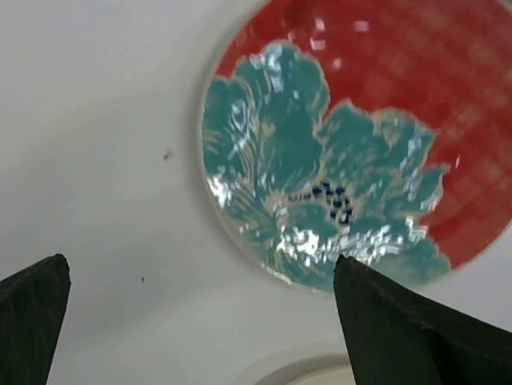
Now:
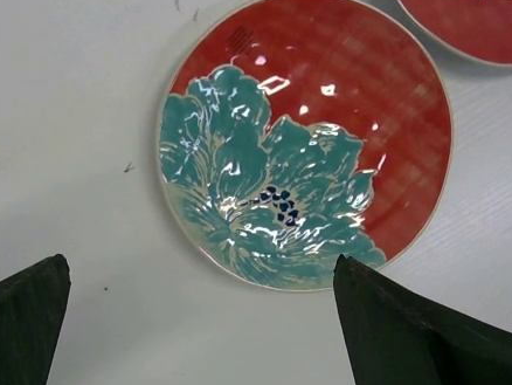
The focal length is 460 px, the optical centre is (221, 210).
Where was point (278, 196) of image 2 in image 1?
[333, 191]
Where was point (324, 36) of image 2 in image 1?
[399, 8]
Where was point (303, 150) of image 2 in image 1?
[364, 141]
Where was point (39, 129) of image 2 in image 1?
[72, 110]
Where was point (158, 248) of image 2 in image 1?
[198, 241]
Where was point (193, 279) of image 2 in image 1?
[234, 274]
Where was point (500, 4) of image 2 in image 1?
out of view
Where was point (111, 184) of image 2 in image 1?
[149, 171]
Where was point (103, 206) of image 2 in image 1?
[140, 195]
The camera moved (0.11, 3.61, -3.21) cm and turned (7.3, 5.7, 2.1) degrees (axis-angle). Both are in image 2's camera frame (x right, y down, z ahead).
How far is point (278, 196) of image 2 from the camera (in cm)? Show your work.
Same point in image 1: (333, 191)
Lens distortion: small
Corrected for the turn = (333, 191) rotated by (-7.3, -5.7, -2.1) degrees = (286, 246)
Parallax in y = 246 − 196 = 50 px
Pixels from centre = 246 − 210 = 36 px
Depth = (focal length × move down − pixels from centre × move ahead) / parallax = (460 × 3.61 − 36 × (-3.21)) / 50 = (1660.6 − (-115.56)) / 50 = 1776.16 / 50 = 35.5 cm
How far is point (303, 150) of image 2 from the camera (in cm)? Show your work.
Same point in image 1: (364, 141)
Lens distortion: small
Corrected for the turn = (364, 141) rotated by (-7.3, -5.7, -2.1) degrees = (312, 197)
Parallax in y = 197 − 150 = 47 px
Pixels from centre = 197 − 210 = -13 px
Depth = (focal length × move down − pixels from centre × move ahead) / parallax = (460 × 3.61 − (-13) × (-3.21)) / 47 = (1660.6 − 41.73) / 47 = 1618.87 / 47 = 34.4 cm
